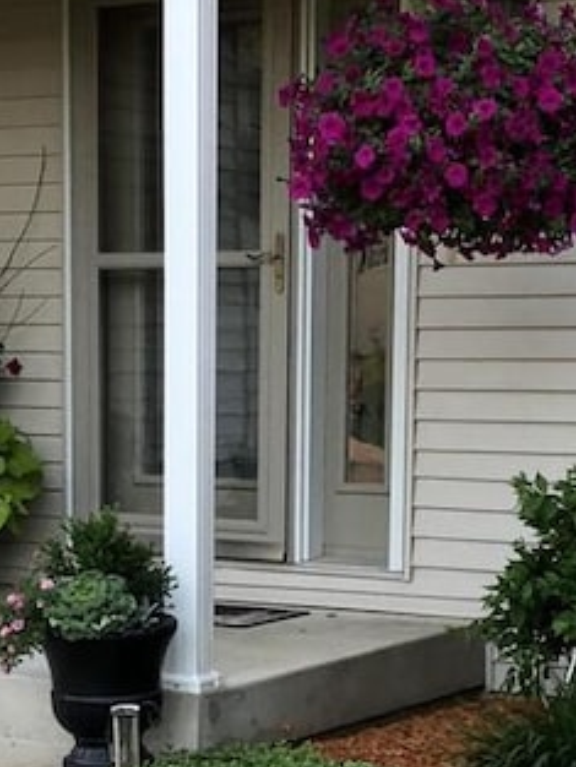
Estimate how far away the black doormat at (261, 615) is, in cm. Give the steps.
Opposite edges: (213, 615), (308, 615)
Actual size ≈ 33.7 cm
Apparent size = 308 − 213 = 95 px
Focal length ≈ 2040 px
Depth = focal length × actual size / apparent size = 2040 × 33.7 / 95 = 723.7 cm
